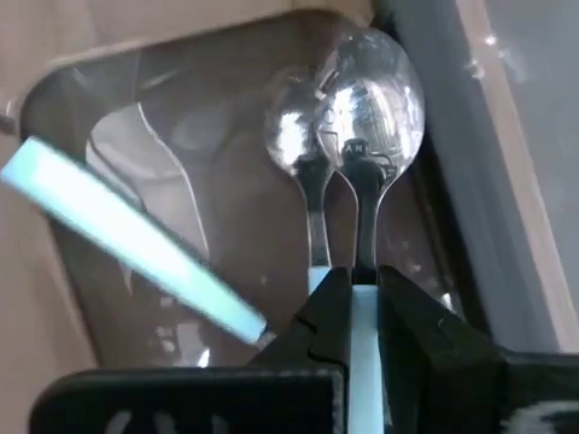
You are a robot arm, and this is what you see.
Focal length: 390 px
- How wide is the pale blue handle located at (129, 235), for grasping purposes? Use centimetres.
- 1.5 cm.
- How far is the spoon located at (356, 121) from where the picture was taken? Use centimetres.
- 11.0 cm.
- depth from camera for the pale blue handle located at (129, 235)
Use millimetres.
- 118 mm.
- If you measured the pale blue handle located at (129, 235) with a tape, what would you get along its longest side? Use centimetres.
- 8.9 cm.
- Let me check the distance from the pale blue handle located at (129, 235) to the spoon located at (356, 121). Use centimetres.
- 7.6 cm.
